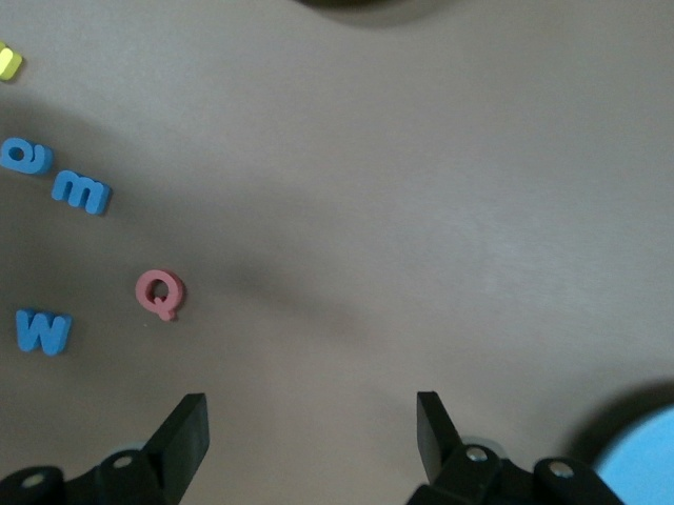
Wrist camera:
The small blue letter at (38, 328) left of the gripper? Yes or no? Yes
Is the small blue letter at (38, 328) still farther away than 3.9 inches along the line the tool tip is pointing? Yes or no? Yes
